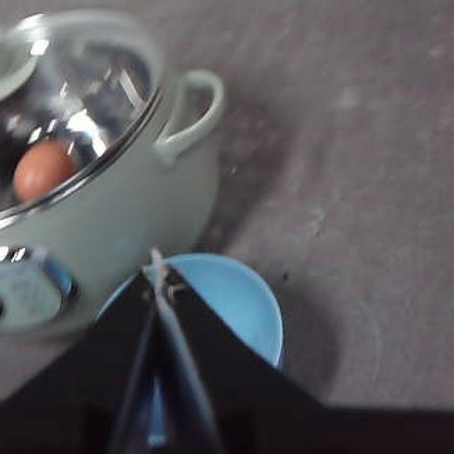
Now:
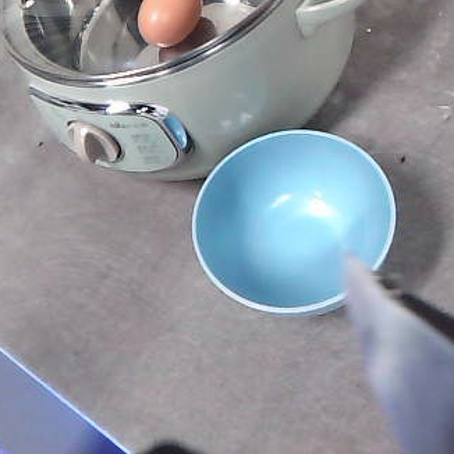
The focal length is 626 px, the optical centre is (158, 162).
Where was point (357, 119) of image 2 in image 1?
[237, 247]
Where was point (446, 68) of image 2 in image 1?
[306, 191]
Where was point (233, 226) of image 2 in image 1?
hidden
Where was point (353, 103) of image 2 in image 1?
[231, 234]
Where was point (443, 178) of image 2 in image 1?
[325, 287]
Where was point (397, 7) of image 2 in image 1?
[255, 148]
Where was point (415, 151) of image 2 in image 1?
[295, 266]
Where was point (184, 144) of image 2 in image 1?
[68, 287]
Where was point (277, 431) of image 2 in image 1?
out of view
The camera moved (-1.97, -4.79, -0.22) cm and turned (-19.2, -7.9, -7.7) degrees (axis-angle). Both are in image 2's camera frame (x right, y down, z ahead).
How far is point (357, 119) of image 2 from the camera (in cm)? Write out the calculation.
Match in image 1: (237, 247)
Lens distortion: small
Corrected for the turn = (237, 247) rotated by (19.2, 7.9, 7.7) degrees = (330, 51)
Shift in y = 51 - 119 = -68 px
Pixels from centre = 51 - 162 = -111 px
Depth = (focal length × move down - pixels from centre × move ahead) / shift = (626 × (-4.79) - (-111) × (-0.22)) / (-68) = (-2998.54 - 24.42) / (-68) = -3022.96 / (-68) = 44.5 cm
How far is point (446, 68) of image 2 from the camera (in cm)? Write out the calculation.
Match in image 1: (306, 191)
Lens distortion: small
Corrected for the turn = (306, 191) rotated by (19.2, 7.9, 7.7) degrees = (418, 1)
Shift in y = 1 - 68 = -67 px
Pixels from centre = 1 - 162 = -161 px
Depth = (focal length × move down - pixels from centre × move ahead) / shift = (626 × (-4.79) - (-161) × (-0.22)) / (-67) = (-2998.54 - 35.42) / (-67) = -3033.96 / (-67) = 45.3 cm
